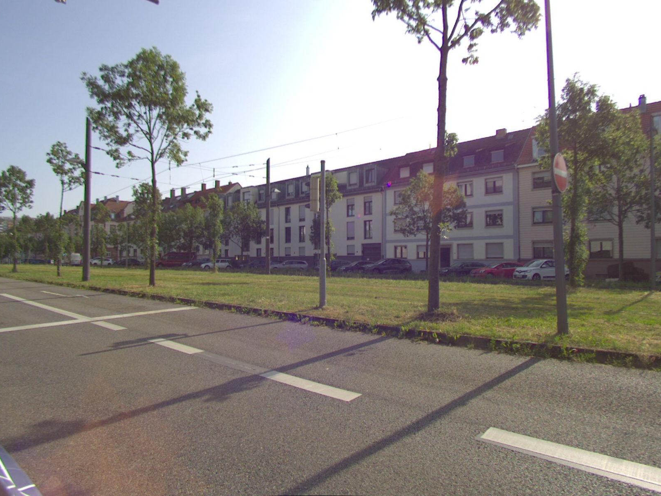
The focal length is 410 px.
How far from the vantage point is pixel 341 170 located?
194 feet

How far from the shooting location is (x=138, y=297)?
46.8 ft

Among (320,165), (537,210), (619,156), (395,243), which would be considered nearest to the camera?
(320,165)

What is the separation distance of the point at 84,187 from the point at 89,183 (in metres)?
0.32

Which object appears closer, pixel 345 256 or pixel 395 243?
pixel 395 243

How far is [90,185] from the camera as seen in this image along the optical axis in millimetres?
21397

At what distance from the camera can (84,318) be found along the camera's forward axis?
9573mm

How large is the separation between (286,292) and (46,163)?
64.2 feet

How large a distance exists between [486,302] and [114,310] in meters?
10.4

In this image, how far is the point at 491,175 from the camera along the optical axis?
129 feet

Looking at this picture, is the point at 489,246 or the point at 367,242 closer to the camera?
the point at 489,246

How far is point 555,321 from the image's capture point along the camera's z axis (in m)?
7.56

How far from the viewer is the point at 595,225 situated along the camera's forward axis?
33.7 meters

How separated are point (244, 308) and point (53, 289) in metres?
13.8

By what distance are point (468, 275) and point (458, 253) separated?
12.8m

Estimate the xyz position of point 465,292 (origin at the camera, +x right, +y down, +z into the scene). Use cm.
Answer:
(516, 163, 1584)

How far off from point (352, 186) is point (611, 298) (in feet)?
130

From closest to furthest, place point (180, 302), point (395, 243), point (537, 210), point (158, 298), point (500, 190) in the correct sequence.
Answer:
point (180, 302), point (158, 298), point (537, 210), point (500, 190), point (395, 243)

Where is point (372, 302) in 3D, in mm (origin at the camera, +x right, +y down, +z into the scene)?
(1175, 1489, 11638)

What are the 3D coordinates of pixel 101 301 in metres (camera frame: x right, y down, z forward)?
(-7.58, 1.71, 13.49)

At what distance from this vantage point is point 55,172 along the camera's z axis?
24416 mm

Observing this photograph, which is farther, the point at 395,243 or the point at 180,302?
the point at 395,243

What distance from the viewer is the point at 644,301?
1225 cm
